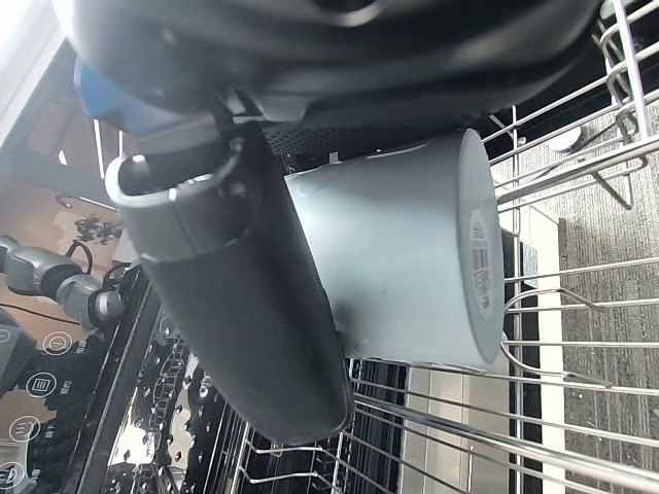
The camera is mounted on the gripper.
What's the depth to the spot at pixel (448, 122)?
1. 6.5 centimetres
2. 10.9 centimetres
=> 1. 6.5 centimetres
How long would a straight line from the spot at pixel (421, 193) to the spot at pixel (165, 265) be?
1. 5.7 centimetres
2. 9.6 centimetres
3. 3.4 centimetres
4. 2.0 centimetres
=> 1. 5.7 centimetres
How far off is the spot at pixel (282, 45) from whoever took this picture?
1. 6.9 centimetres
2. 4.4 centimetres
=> 2. 4.4 centimetres
